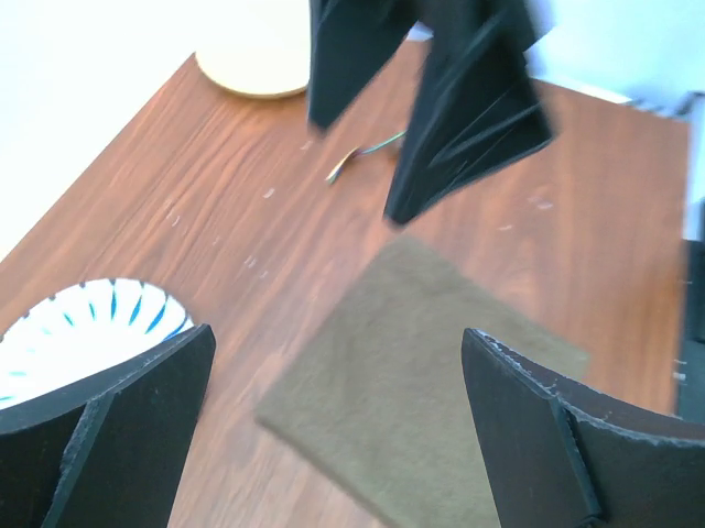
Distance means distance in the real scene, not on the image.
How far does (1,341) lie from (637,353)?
0.63m

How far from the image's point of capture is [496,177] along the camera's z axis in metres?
0.53

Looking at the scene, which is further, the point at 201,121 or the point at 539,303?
the point at 201,121

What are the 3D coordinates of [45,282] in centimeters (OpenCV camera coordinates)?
(-32.7, 1.5, 44.2)

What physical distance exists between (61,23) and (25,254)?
0.817ft

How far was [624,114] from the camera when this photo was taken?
23.44 inches

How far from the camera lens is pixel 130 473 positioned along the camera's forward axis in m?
0.09

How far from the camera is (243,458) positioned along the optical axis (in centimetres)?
37.8

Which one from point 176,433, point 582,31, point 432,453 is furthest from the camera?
point 582,31

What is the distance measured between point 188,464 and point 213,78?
0.48 m

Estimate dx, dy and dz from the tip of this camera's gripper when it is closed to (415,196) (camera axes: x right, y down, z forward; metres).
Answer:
(0.033, -0.055, 0.038)

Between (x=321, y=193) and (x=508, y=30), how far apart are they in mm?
389

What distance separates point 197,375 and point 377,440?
291 millimetres

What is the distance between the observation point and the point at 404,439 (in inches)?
15.33

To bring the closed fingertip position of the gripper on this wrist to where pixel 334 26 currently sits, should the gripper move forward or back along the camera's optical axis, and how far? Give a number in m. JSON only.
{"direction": "forward", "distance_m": 0.068}

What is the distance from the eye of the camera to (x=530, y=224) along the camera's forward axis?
502 millimetres

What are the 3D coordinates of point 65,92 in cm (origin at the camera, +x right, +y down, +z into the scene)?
(-33.7, -20.0, 48.6)

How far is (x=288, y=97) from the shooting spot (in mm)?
578

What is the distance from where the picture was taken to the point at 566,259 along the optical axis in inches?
19.05

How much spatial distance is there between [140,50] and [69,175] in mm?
195

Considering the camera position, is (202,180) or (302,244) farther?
(202,180)

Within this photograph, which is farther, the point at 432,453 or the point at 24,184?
the point at 24,184

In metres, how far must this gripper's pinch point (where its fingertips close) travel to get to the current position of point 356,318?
0.29

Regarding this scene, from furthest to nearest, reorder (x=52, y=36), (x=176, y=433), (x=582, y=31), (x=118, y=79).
(x=582, y=31)
(x=118, y=79)
(x=52, y=36)
(x=176, y=433)

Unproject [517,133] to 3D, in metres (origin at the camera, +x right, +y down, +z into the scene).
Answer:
(0.066, -0.056, 0.178)

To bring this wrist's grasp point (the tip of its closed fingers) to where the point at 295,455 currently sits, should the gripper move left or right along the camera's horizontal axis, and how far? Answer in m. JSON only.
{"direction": "left", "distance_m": 0.049}

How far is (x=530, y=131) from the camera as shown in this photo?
0.580 feet
